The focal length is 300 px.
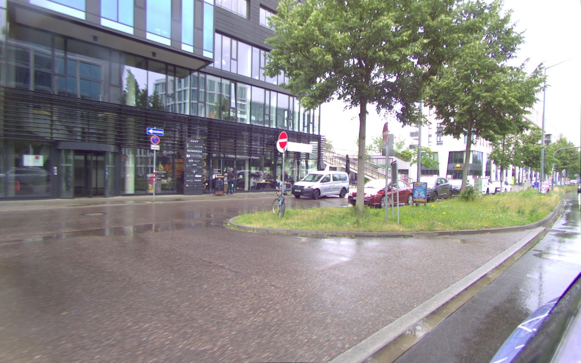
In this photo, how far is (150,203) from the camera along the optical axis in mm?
14266

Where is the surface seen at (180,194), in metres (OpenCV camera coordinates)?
(-6.64, 1.03, 18.86)

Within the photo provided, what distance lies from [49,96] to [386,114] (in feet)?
52.2

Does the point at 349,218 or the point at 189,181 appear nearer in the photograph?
the point at 349,218

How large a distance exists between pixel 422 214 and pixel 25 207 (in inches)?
597

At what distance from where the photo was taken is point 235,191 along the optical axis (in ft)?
72.7

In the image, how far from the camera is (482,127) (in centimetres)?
1712

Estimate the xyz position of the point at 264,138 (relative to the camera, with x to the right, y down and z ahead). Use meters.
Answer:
(-1.76, -3.02, 23.77)

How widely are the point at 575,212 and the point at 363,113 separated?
65.9 metres

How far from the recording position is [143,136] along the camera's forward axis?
1739 centimetres

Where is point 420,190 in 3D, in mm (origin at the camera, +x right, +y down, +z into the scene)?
(7426, 667, 16716)

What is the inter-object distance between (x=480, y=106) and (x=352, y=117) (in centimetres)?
948

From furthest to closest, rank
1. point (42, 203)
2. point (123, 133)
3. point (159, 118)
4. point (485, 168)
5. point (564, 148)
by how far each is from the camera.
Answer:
1. point (485, 168)
2. point (564, 148)
3. point (159, 118)
4. point (123, 133)
5. point (42, 203)

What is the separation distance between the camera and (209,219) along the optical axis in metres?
10.2

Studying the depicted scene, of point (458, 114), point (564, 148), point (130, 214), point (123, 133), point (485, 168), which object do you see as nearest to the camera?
point (130, 214)

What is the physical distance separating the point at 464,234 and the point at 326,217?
3.79 meters

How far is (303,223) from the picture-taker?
8617mm

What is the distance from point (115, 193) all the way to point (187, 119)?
608 centimetres

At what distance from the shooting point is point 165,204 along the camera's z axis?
46.5 feet

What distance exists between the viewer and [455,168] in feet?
200

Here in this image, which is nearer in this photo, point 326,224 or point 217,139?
point 326,224

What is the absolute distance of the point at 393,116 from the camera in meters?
11.2

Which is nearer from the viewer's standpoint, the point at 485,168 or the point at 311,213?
the point at 311,213
